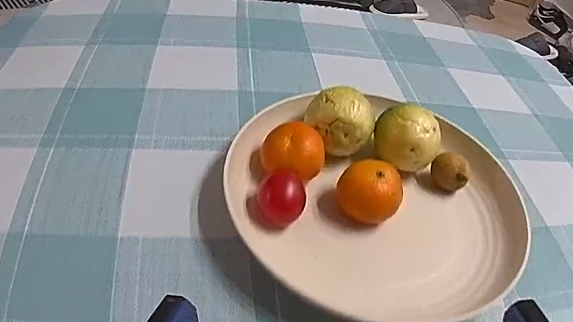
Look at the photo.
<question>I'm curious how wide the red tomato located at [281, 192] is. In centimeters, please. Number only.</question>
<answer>3.6</answer>
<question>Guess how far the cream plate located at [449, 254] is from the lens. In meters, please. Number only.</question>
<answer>0.325</answer>
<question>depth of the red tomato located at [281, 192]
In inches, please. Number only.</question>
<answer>11.8</answer>
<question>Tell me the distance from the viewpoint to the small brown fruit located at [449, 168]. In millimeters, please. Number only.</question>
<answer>365</answer>
